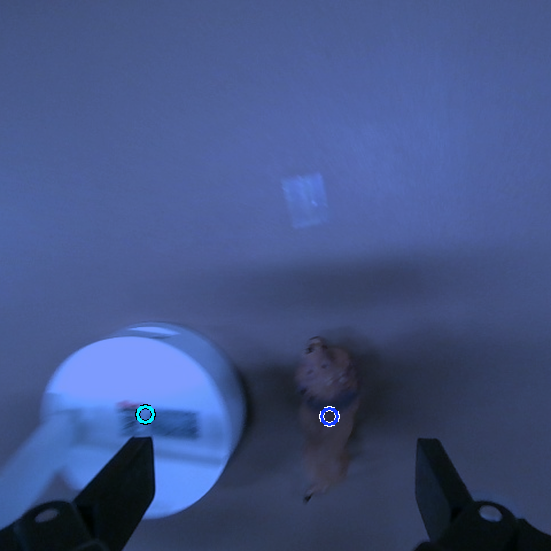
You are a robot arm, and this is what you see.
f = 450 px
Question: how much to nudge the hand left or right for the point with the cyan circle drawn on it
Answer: Close to 9.4 centimetres to the left.

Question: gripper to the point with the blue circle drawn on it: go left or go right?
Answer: That's right.

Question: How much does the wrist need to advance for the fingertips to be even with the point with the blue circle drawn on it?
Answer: 5.7 centimetres forward.

